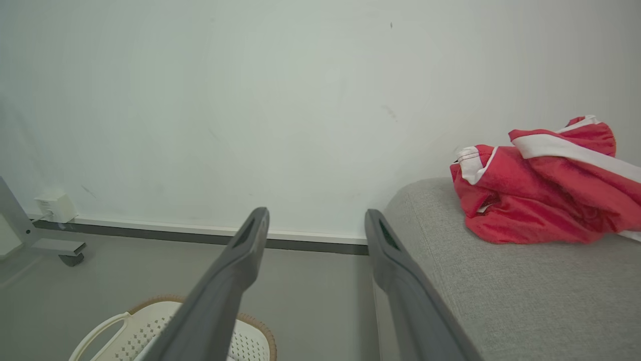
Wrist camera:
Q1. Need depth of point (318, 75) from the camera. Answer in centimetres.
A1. 51.6 cm

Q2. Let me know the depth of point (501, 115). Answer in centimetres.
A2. 51.6 cm

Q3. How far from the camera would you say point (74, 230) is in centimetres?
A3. 83.2 cm

